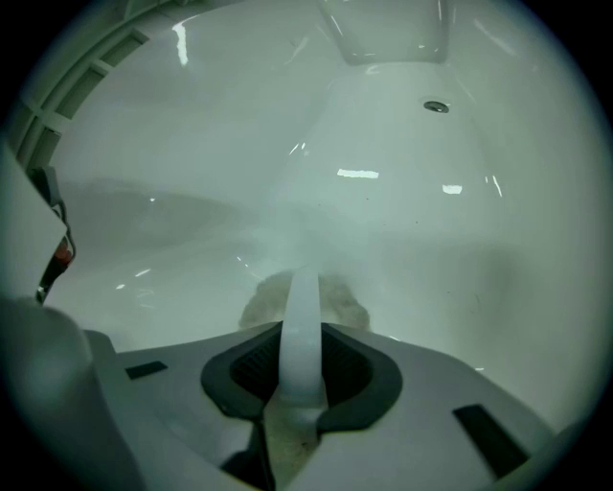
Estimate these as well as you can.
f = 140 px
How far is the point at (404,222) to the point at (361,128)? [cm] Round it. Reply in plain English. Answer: 26 cm or so.
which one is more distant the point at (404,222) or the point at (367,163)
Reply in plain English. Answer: The point at (367,163) sits farther back.
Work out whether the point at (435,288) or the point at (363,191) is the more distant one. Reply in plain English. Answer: The point at (363,191).
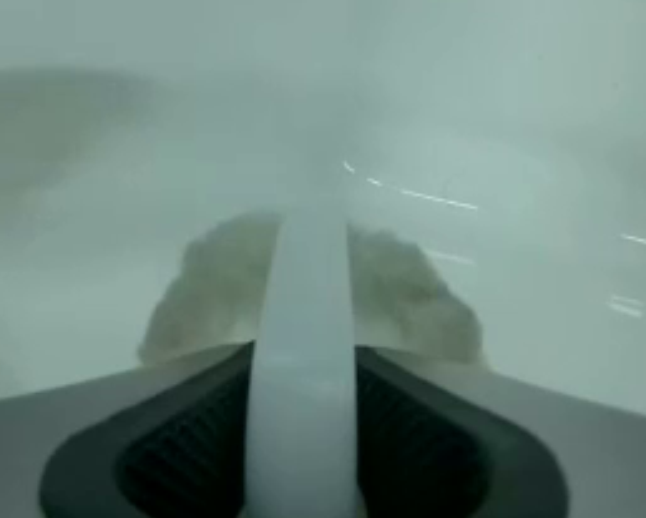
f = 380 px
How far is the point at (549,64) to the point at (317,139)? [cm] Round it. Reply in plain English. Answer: 27 cm or so.
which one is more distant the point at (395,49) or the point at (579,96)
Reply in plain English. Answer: The point at (395,49) sits farther back.
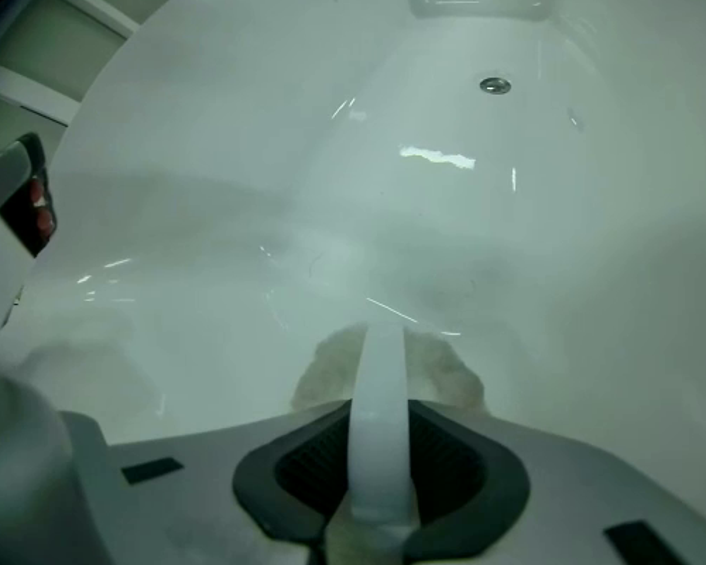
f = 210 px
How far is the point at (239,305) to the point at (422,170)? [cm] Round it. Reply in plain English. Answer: 40 cm or so.
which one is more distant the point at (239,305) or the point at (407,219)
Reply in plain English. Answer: The point at (239,305) sits farther back.
